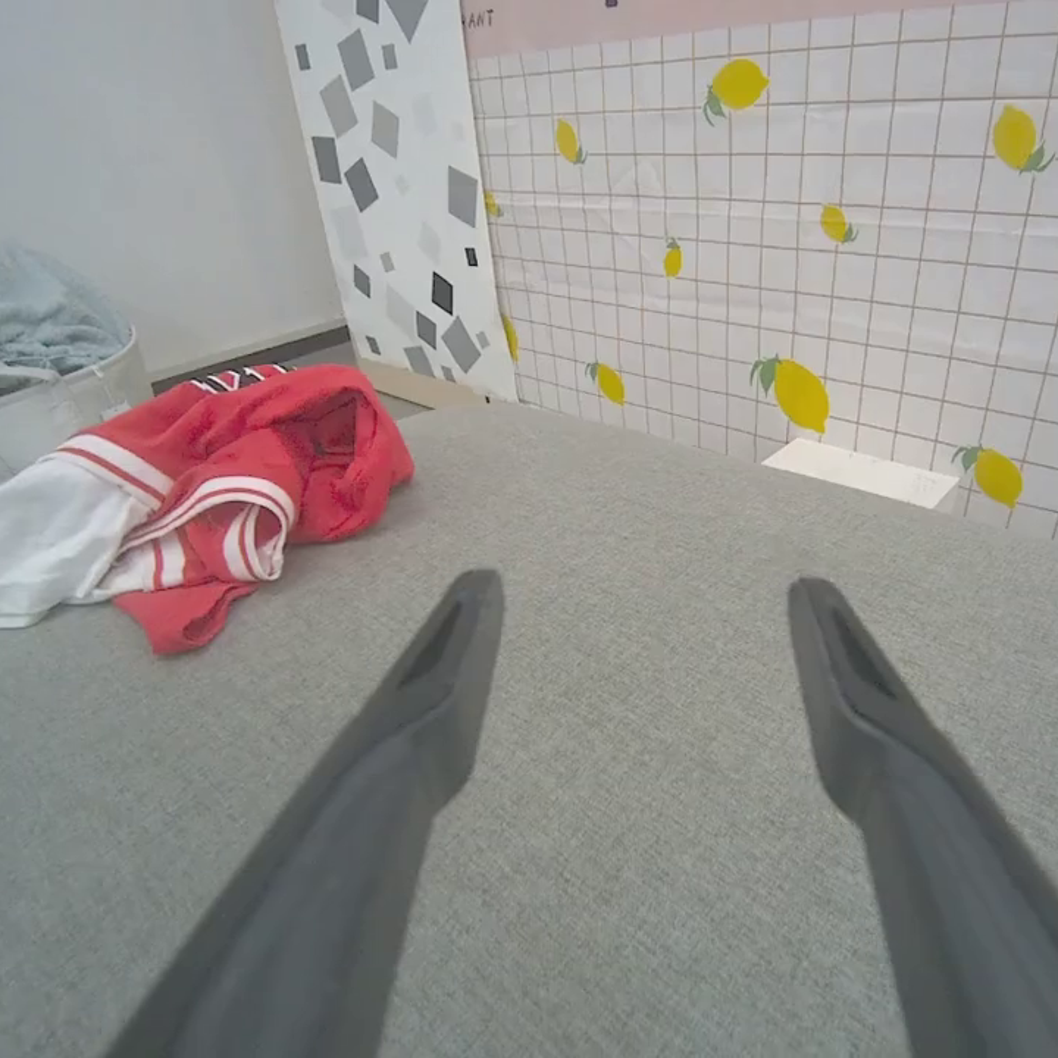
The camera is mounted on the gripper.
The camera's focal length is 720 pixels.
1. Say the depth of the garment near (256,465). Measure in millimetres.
The garment near (256,465) lies at roughly 333 millimetres from the camera.
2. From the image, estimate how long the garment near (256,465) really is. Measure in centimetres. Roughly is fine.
The true length of the garment near (256,465), not its pixel size, is 20 centimetres.
